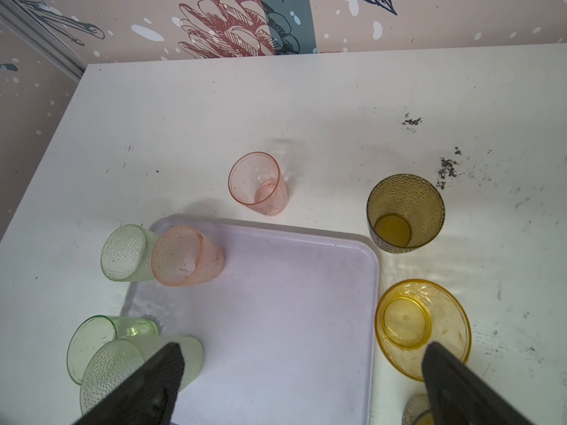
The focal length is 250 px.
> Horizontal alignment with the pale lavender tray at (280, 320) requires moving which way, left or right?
left
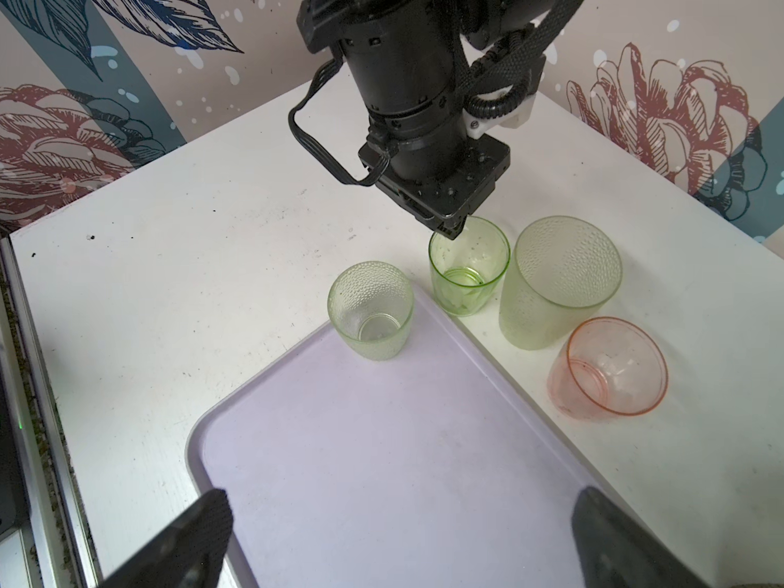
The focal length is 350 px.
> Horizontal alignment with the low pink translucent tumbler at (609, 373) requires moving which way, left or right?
right
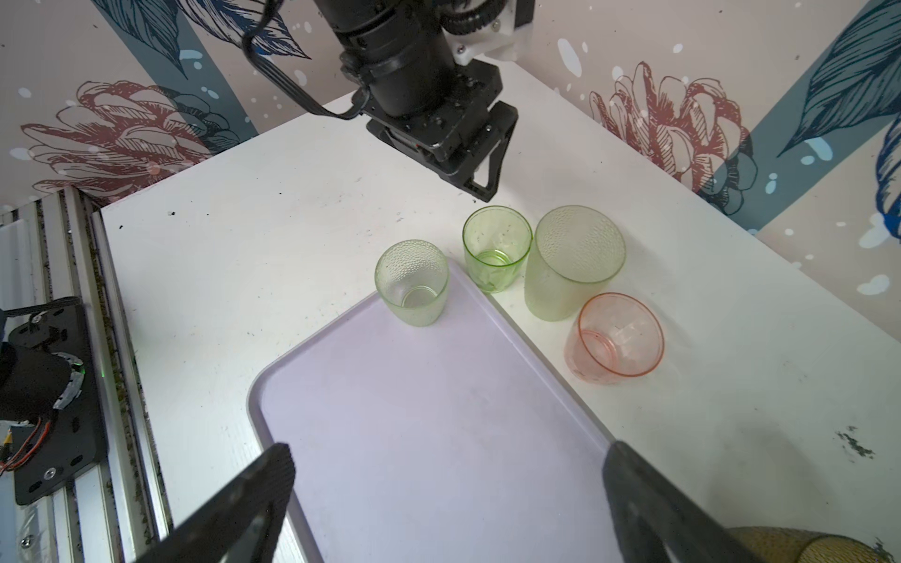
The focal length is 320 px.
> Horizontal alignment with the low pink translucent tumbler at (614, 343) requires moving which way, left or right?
right
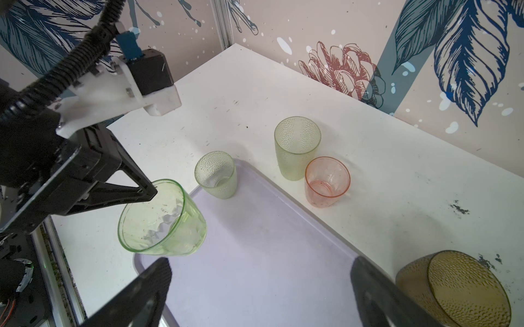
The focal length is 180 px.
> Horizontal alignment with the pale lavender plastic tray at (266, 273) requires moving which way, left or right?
right
